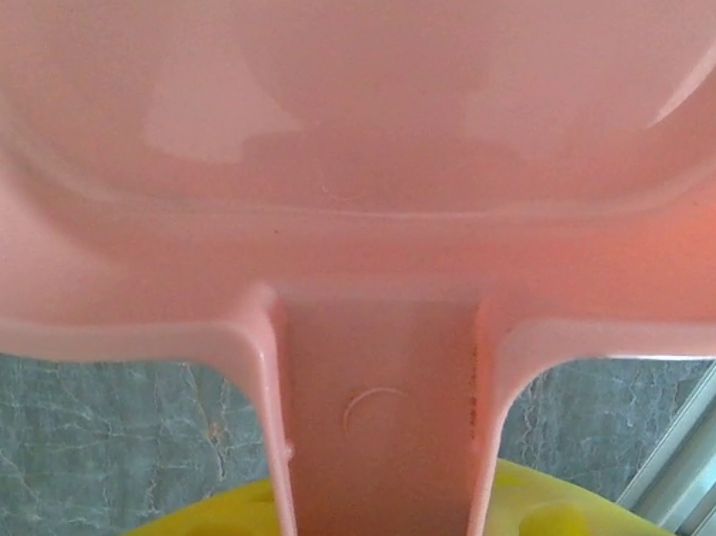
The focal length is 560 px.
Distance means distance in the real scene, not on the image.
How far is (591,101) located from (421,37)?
26 millimetres

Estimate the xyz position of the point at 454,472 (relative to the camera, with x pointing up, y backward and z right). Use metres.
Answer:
(-0.024, -0.064, 0.011)

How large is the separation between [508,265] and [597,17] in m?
0.036

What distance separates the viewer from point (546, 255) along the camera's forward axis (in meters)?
0.068

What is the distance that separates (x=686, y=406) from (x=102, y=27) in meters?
0.255

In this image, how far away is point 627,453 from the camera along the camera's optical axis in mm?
245

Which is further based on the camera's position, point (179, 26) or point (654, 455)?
point (654, 455)

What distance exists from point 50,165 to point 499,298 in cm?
6.5

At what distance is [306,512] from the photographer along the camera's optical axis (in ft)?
0.218

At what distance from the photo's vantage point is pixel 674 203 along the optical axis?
7.6cm

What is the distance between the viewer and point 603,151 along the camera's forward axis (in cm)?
7.9

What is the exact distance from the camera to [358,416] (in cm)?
6.2

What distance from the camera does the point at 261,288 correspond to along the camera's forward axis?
0.061 metres

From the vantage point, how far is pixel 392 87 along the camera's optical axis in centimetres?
7.7

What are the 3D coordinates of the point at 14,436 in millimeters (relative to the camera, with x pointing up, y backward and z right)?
(-77, -256, -156)

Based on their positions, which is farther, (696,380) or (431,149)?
(696,380)

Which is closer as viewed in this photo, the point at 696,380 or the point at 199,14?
the point at 199,14

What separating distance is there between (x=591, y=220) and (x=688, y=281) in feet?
0.057

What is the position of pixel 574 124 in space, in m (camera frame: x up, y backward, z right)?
(0.020, -0.078, 0.031)

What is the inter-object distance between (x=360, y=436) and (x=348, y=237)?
25 millimetres

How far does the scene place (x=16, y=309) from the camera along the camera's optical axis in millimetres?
60
